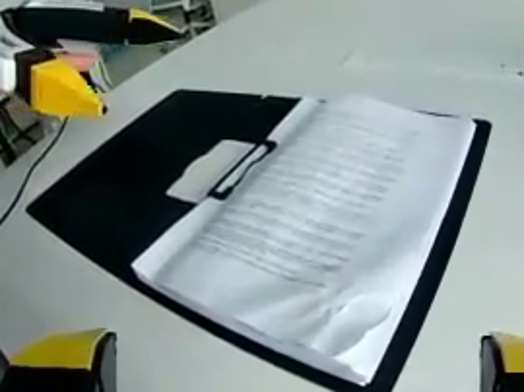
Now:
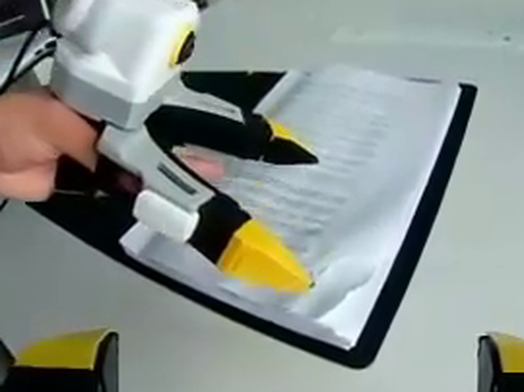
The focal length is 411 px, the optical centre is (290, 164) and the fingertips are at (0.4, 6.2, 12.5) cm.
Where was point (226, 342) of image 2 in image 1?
[239, 373]
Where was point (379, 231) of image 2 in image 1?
[395, 268]
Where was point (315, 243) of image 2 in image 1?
[332, 279]
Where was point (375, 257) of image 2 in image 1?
[391, 295]
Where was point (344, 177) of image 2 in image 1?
[361, 212]
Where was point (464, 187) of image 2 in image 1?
[479, 224]
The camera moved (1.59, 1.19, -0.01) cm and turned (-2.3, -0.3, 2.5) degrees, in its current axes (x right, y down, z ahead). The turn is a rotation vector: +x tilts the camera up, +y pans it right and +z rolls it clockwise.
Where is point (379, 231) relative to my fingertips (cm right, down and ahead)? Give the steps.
In image 1: (395, 268)
Lens distortion: too large to triangulate
Depth by eye ≈ 27.1 cm
Right of the camera ≈ 6.0 cm
Down from the camera ≈ 4.6 cm
From the fingertips = (right, down, depth) - fingertips = (6.0, 4.6, 27.1) - (0.4, 6.2, 12.5) = (5.6, -1.6, 14.6) cm
Would the fingertips close on that exact spot? no
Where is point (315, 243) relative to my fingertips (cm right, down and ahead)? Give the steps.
In image 1: (332, 279)
Lens distortion: small
With the camera's turn undone = (332, 279) rotated by (2.3, 0.3, -2.5) degrees = (338, 260)
Shift in x = 338 - 315 = 23 px
Pixels from centre = 338 - 290 = 48 px
Depth = (focal length × move right - pixels from centre × move ahead) / shift = (411 × 1.59 - 48 × (-0.01)) / 23 = (653.49 - (-0.48)) / 23 = 653.97 / 23 = 28.4 cm
Right of the camera ≈ 1.8 cm
Down from the camera ≈ 5.6 cm
From the fingertips = (right, down, depth) - fingertips = (1.8, 5.6, 28.4) - (0.4, 6.2, 12.5) = (1.4, -0.6, 15.9) cm
Would the fingertips close on that exact spot? no
